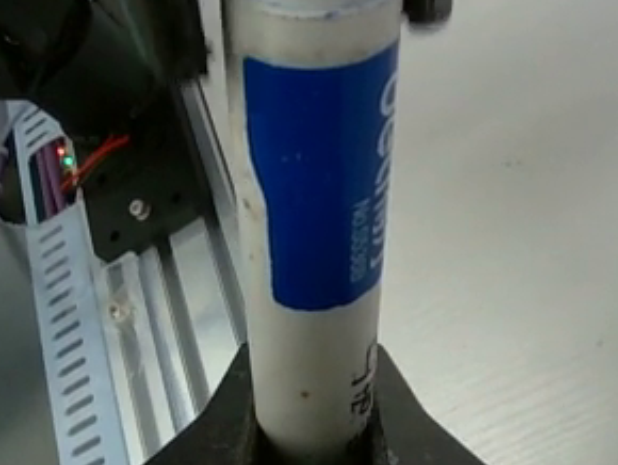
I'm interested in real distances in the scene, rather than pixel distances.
spatial distance the point at <310, 124> to the point at <546, 90>	0.32 m
range to the point at <77, 143>	0.47 m
d(the point at <77, 143>, the point at <278, 58>)	0.43 m
the point at <310, 124> range from camera	0.07 m
range to the point at <546, 90>	0.36 m
the point at <278, 203> z-depth	0.08 m
